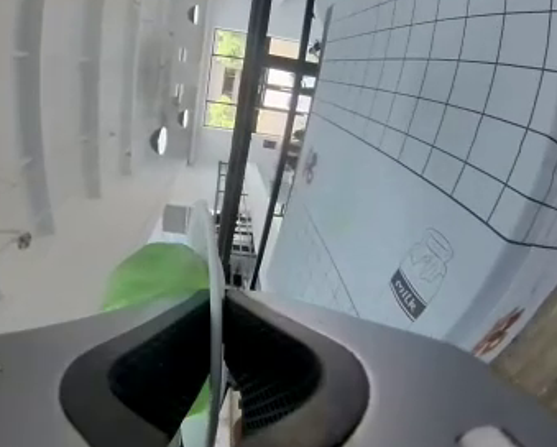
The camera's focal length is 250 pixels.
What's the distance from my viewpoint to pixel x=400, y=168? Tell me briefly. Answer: 17.2 inches from the camera.
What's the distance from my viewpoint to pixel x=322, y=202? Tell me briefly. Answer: 29.1 inches from the camera.
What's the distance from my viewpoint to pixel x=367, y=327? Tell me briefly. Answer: 3.2 inches from the camera.
